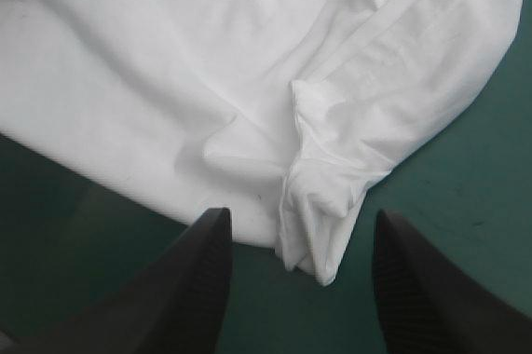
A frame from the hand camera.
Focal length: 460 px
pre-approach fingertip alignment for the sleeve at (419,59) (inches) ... 3.2 to the right, 0.0 up
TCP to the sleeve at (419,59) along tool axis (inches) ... 8.3
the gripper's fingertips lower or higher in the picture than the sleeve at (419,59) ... lower
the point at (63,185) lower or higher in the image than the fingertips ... higher
